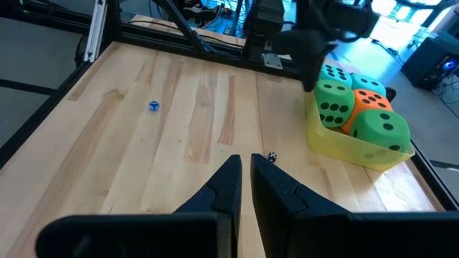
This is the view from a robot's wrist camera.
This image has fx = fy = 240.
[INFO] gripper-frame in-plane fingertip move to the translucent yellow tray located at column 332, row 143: right 8 in; down 5 in
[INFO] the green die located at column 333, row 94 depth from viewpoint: 18 in
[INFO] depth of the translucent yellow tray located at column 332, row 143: 18 in
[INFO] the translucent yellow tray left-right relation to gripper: right
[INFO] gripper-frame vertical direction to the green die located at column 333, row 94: down
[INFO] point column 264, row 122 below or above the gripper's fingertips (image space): above
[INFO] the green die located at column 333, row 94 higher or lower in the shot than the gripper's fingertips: higher
